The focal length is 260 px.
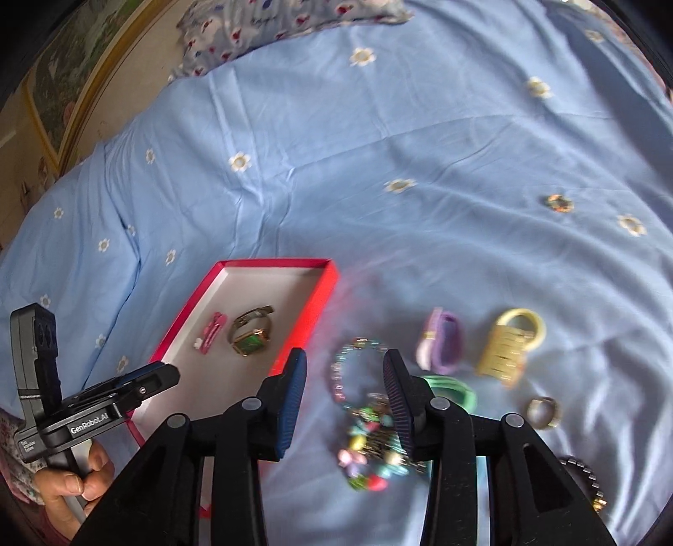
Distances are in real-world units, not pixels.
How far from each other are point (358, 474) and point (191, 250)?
23.01 inches

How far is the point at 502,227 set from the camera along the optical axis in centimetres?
22.1

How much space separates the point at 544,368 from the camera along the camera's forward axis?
0.13 m

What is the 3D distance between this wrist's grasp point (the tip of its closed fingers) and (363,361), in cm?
8.2

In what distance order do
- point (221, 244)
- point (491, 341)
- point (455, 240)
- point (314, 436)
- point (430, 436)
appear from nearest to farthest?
point (430, 436) → point (491, 341) → point (314, 436) → point (455, 240) → point (221, 244)

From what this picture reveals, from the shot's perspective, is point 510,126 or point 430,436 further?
point 510,126

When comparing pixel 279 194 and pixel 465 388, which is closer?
pixel 465 388

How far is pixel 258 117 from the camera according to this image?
0.42 metres

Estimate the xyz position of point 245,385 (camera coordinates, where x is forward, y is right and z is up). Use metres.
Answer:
(0.231, -0.096, -0.097)

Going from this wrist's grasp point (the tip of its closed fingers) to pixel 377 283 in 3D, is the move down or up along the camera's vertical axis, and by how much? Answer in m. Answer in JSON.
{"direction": "up", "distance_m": 0.041}

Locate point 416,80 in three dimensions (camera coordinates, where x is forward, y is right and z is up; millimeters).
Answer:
(329, 129, 362)

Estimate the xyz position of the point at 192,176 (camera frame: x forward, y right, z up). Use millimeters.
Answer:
(489, -347, 260)

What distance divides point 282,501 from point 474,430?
15.7 cm

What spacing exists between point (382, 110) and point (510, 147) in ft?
0.73

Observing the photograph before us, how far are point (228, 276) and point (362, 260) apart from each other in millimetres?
218

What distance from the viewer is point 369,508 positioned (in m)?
0.12

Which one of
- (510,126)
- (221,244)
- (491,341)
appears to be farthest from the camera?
(221,244)

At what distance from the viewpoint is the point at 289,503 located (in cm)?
13.5

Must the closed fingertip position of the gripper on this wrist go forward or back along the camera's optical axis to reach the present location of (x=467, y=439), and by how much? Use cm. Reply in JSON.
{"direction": "back", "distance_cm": 7.2}

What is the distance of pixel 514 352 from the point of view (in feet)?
0.45

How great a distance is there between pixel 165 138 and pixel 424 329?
0.69 meters

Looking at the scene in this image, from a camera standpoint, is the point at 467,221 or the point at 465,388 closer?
the point at 465,388

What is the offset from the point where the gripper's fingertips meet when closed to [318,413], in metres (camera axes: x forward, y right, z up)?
(0.057, -0.020, -0.063)

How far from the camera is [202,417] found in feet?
0.72

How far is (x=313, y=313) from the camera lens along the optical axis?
0.25 metres

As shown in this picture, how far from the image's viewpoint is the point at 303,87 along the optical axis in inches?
15.19

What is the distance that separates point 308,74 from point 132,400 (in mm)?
558
